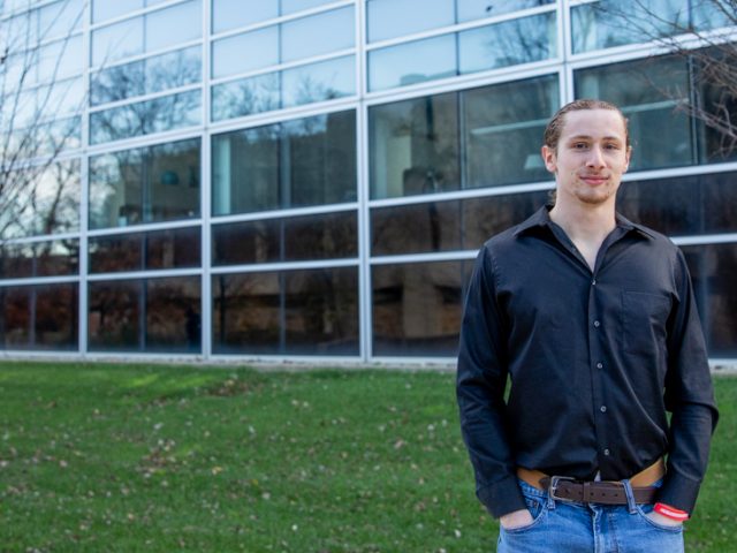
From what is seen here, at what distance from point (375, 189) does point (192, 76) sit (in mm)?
5625

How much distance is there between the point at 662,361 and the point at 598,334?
23 centimetres

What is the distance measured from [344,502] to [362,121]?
11095 millimetres

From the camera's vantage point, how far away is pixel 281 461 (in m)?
8.34

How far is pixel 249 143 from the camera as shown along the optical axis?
18312 millimetres

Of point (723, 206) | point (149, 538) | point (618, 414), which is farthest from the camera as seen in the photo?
point (723, 206)

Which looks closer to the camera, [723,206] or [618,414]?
[618,414]

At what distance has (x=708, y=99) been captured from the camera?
42.2 feet

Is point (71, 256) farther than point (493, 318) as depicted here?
Yes

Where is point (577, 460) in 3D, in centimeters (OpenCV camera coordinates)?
(56, 50, 223)

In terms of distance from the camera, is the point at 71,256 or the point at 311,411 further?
the point at 71,256

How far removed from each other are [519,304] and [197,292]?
1704 cm

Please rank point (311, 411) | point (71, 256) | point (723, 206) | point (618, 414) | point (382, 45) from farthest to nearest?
1. point (71, 256)
2. point (382, 45)
3. point (723, 206)
4. point (311, 411)
5. point (618, 414)

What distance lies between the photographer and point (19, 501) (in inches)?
277

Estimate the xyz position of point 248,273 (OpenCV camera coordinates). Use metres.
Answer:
(-2.62, -0.06, 17.98)

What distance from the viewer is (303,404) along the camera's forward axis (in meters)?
11.2

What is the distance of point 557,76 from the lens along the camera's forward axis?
14.8 meters

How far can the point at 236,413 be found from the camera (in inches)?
432

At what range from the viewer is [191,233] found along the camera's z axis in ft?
61.9

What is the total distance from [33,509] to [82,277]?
14.5 meters

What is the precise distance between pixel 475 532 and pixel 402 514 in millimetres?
689

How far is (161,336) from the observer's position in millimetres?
19484

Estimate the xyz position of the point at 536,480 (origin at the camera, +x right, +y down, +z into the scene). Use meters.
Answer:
(0.46, 0.57, 2.28)
